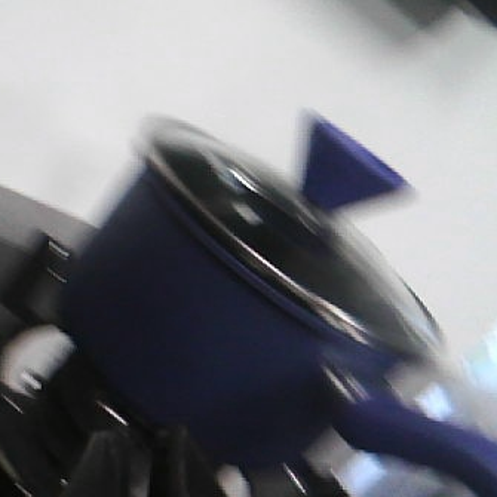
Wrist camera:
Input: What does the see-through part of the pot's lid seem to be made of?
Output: It seems to be made of glass.
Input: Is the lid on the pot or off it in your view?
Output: The lid is on the pot.
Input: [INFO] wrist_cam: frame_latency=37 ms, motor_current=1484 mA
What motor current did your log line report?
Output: 1484 mA
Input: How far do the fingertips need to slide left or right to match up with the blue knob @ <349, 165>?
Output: Right 9.0 centimeters
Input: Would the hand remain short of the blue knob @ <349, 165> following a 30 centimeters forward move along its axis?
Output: No
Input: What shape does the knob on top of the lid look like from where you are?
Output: It looks roughly triangular, widening away from the lid.
